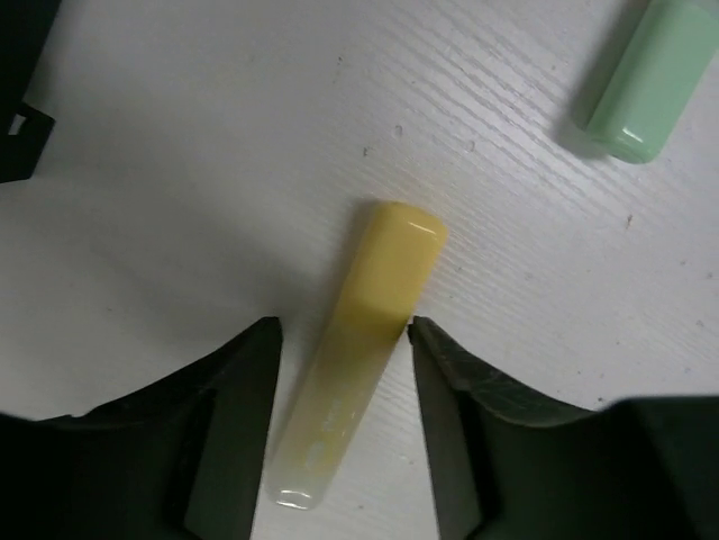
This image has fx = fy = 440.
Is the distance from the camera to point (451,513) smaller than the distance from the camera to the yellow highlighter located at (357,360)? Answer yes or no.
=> Yes
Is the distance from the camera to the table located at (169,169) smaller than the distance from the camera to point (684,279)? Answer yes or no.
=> Yes
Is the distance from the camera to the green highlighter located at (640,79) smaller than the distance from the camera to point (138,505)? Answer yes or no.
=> No
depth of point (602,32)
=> Around 13.3 cm
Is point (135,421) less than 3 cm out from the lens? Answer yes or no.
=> No
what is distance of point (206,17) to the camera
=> Around 12.0 cm
